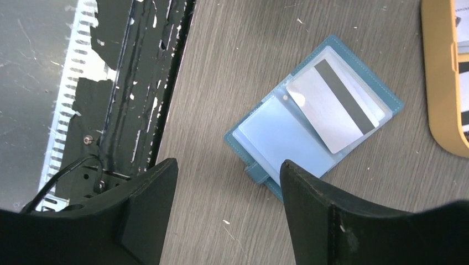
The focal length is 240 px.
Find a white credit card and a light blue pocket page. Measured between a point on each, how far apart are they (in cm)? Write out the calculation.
White credit card: pixel (324, 95), depth ≈ 24.0 cm
Light blue pocket page: pixel (274, 136), depth ≈ 24.7 cm
Difference across the image ≈ 6.5 cm
Depth difference = 24.7 - 24.0 = 0.7 cm
Straight-line distance = sqrt(difference across the image^2 + depth difference^2) = sqrt(6.5^2 + 0.7^2) = 6.5 cm
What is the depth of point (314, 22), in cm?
25.1
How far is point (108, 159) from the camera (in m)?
0.278
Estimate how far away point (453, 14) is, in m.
0.199
